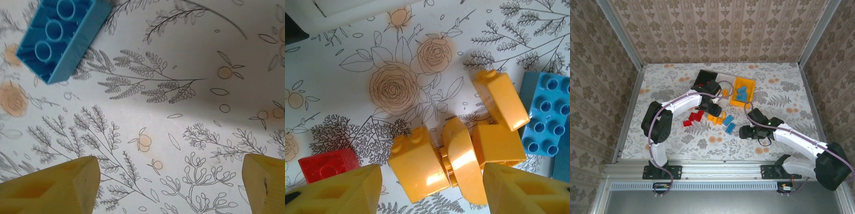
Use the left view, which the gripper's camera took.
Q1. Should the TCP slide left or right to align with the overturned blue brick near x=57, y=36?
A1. left

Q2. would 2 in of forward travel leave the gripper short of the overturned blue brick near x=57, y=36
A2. yes

